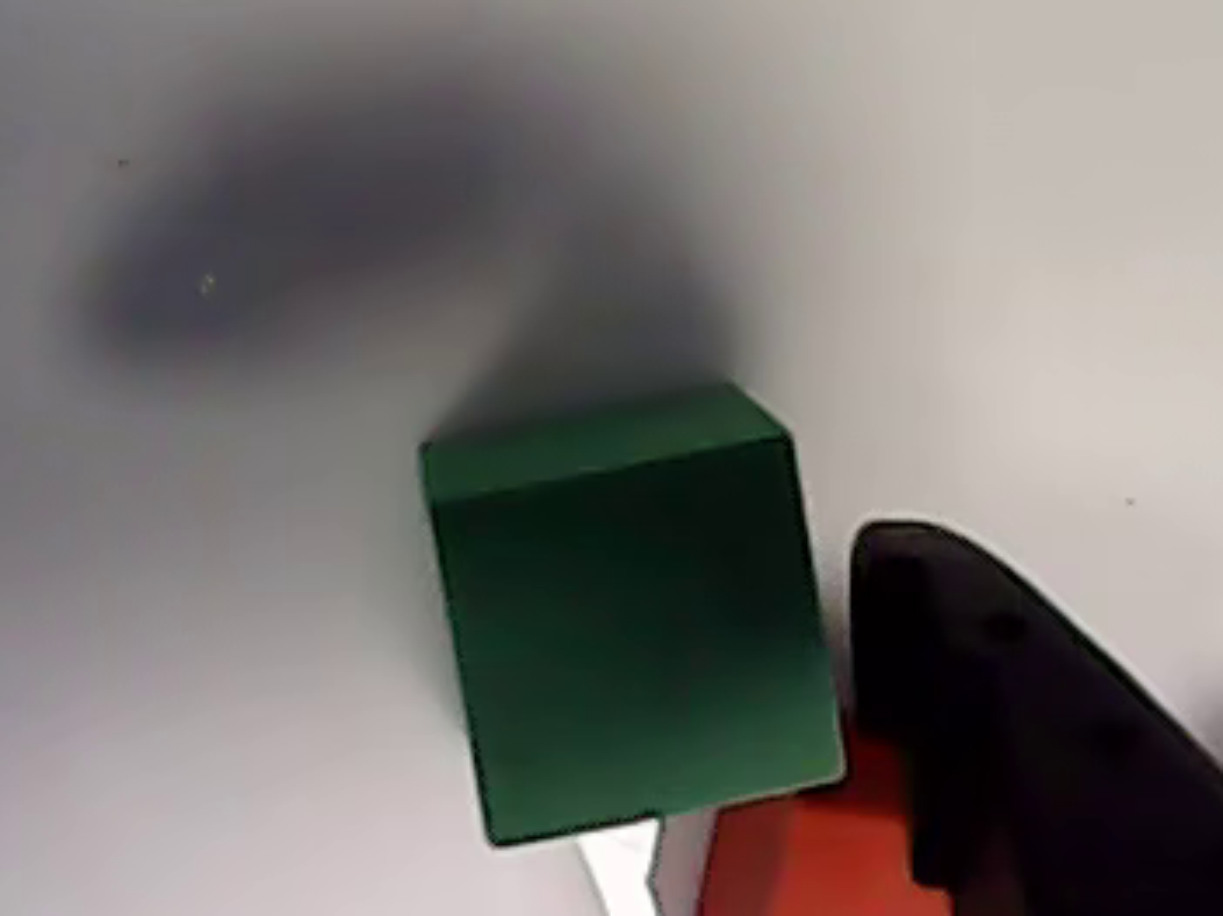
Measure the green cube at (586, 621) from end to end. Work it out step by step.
Physical span ≈ 2.0 cm
Endpoints: (456, 645), (812, 580)
Span in pixels = √((812 - 456)² + (645 - 580)²) = 362 px
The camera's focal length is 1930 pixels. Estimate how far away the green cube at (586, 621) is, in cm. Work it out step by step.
Distance from the camera = focal length × physical span / span in pixels = 1930 × 2.0 / 362 = 10.7 cm
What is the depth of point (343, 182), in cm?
11.3
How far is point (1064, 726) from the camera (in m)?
0.085
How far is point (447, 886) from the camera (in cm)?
11.5
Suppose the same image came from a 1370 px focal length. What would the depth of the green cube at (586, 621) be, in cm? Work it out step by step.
Distance from the camera = focal length × physical span / span in pixels = 1370 × 2.0 / 362 = 7.6 cm
